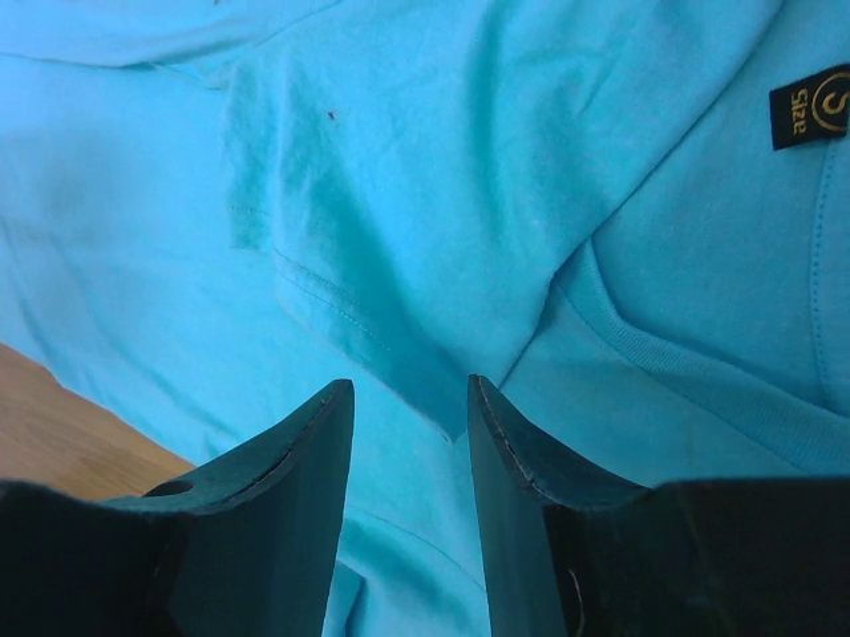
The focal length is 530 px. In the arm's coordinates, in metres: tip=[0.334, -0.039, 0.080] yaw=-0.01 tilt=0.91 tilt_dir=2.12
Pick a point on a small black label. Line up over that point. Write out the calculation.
Small black label: pixel (810, 109)
Spot straight below the gripper: (490, 358)
Gap right in the picture ≈ 0.088 m
Gap up in the picture ≈ 0.071 m
Picture right, in the arm's axes = (cos(yaw), sin(yaw)) = (cos(-0.01), sin(-0.01)) = (1.000, -0.010)
Picture up, in the arm's axes = (-sin(yaw), cos(yaw)) = (0.010, 1.000)
Move = gap right × picture right + gap up × picture up = 0.088 × (1.000, -0.010) + 0.071 × (0.010, 1.000) = (0.089, 0.070) m
Target = tip + move = (0.334, -0.039) + (0.089, 0.070) = (0.423, 0.031) m
Length of the move = √(0.089² + 0.070²) = 0.113 m
Lined up to begin with (within 0.02 m)? 0.113 ≥ 0.02, so no
